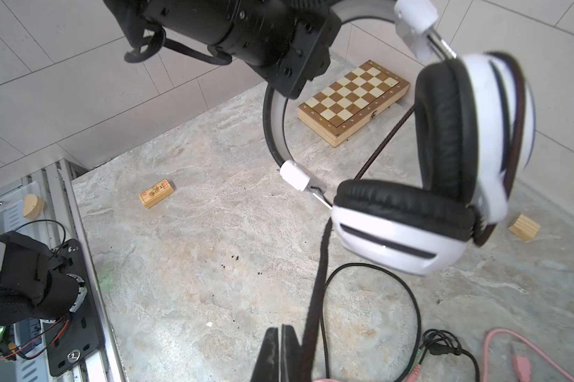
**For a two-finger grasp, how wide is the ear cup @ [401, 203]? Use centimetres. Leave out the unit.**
2.3

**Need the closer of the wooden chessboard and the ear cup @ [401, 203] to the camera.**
ear cup

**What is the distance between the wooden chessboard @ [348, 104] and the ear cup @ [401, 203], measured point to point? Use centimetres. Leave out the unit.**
42.9

